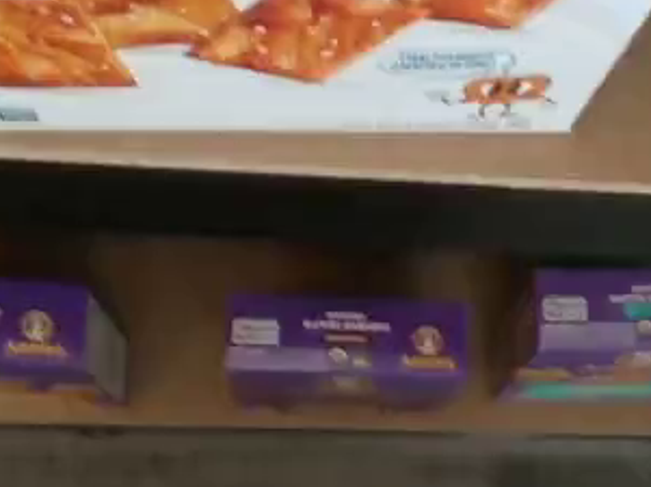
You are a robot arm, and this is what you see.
How far does the camera sit from the surface at [202, 347] (cm)?
93.7

Straight-line distance, the surface at [5, 423] to the surface at [401, 224] (cm)?
66.4

In terms of distance from the camera, does the surface at [360, 172] exceed the surface at [98, 427]? Answer yes or no.
No.

is the surface at [104, 61] closer than 10cm to the camera
Answer yes or no.
No.

Say whether the surface at [5, 423] is located less than 50cm from the camera that shot this. Answer yes or no.
No.

Can you tell if the surface at [401, 224] is closer to the camera than the surface at [269, 115]? Answer yes or no.
No.

